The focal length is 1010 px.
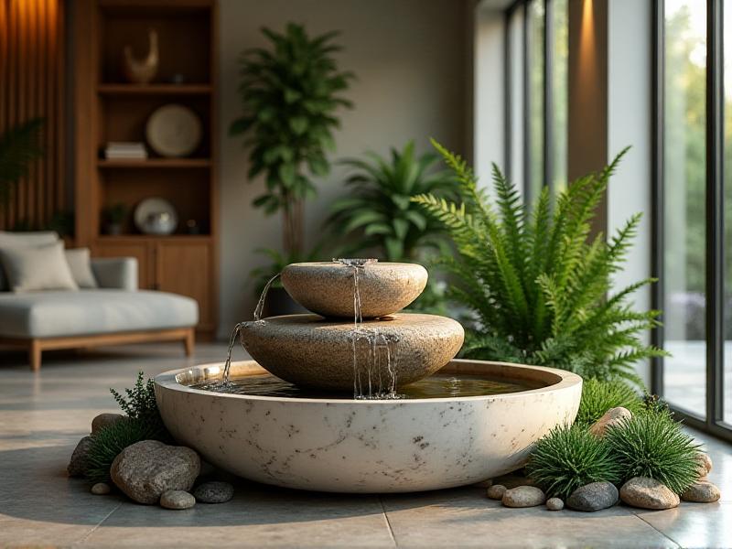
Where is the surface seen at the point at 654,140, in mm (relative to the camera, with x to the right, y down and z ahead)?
(1329, -617, 4641)

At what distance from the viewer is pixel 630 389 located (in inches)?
148

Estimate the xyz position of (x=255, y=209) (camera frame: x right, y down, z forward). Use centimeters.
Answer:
(-90, -53, 827)

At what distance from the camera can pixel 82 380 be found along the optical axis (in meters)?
5.54

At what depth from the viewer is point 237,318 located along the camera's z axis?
27.1 ft

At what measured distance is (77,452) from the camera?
3.06m

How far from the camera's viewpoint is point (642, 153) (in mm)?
4688

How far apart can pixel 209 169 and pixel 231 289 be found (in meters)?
0.99

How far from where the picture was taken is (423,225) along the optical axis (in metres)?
7.43

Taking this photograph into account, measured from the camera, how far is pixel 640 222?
15.2ft

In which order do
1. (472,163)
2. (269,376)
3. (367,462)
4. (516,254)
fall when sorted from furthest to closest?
(472,163) → (516,254) → (269,376) → (367,462)

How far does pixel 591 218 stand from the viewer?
491 centimetres

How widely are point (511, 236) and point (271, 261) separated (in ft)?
13.6

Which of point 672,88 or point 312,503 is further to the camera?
point 672,88

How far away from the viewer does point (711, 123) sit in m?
3.96

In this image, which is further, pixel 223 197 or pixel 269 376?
pixel 223 197

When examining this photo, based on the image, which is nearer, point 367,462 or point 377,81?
point 367,462

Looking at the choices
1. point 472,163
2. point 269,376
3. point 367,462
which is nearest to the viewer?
point 367,462

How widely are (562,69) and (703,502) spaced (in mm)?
3895

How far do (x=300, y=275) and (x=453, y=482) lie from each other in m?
0.77

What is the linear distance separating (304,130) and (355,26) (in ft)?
4.27

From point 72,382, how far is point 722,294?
3390 mm

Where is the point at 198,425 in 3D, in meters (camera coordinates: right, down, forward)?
(-0.47, 0.42, 2.80)
